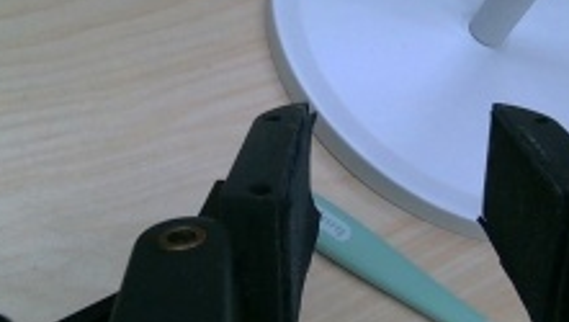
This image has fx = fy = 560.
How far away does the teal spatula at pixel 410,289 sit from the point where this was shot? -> about 0.195 m
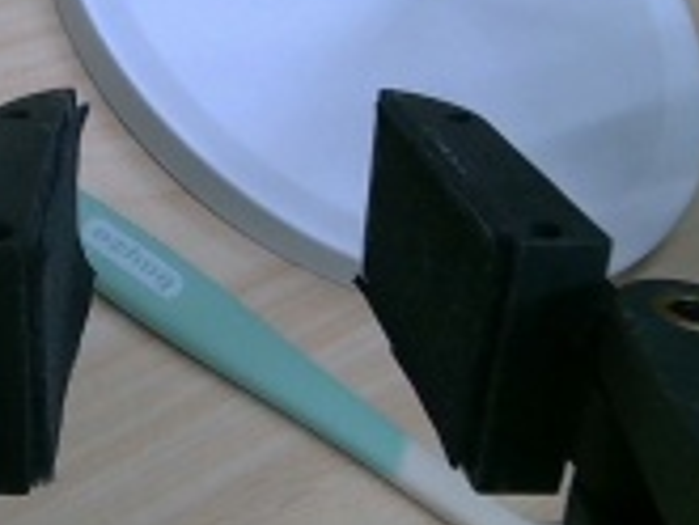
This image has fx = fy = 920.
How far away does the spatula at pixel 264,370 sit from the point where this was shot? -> about 0.199 m
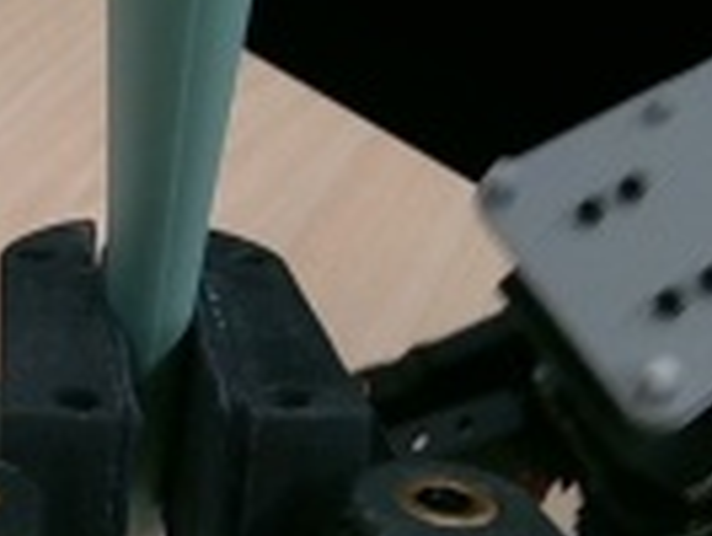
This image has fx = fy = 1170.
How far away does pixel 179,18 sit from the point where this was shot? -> about 0.075 m
